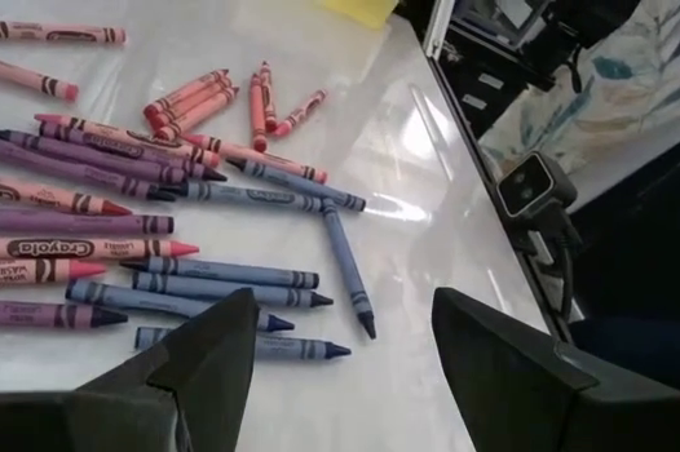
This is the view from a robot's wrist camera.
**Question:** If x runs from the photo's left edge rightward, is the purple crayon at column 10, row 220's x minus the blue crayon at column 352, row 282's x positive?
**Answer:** no

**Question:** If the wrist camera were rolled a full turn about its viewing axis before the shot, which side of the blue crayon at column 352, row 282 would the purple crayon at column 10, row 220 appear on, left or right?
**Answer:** left

